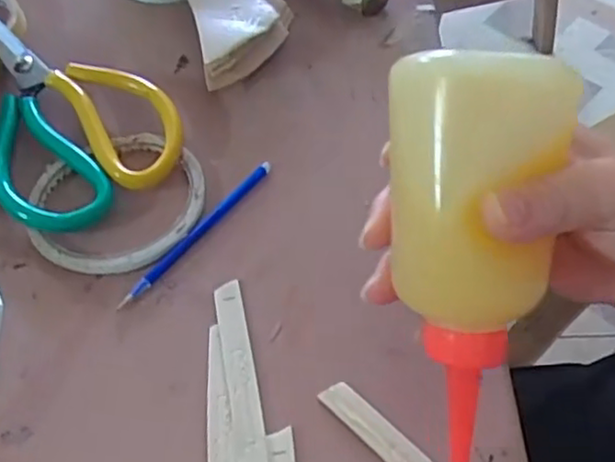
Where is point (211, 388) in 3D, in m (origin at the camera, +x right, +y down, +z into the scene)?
(-0.043, 0.070, 0.307)

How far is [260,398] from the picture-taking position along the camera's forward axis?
0.992 ft

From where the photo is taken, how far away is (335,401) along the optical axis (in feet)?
0.983

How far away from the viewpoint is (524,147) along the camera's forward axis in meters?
0.239

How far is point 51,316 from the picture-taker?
33.0cm

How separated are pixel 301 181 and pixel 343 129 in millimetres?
42

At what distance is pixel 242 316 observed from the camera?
0.325 m

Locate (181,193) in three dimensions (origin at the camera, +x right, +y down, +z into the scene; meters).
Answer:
(-0.067, -0.020, 0.362)

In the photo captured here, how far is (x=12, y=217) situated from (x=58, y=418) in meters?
0.111

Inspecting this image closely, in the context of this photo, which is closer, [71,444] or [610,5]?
[71,444]

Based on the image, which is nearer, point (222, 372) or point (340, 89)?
point (222, 372)

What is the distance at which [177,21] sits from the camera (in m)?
0.437

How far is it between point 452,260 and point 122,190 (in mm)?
192

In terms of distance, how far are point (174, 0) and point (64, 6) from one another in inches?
3.09

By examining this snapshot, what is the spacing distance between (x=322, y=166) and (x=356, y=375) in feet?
0.386

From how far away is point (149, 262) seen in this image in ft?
1.114

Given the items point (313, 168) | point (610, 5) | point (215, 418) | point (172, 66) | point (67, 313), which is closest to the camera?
point (215, 418)

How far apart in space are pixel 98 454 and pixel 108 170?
0.479ft

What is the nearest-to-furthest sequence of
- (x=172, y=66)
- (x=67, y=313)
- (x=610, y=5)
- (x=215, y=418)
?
(x=215, y=418) → (x=67, y=313) → (x=172, y=66) → (x=610, y=5)

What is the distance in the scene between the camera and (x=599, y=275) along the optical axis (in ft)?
0.934

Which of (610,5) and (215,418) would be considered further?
(610,5)

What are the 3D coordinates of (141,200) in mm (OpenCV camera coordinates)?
(-88, -16, 358)

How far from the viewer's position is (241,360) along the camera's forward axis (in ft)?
1.022
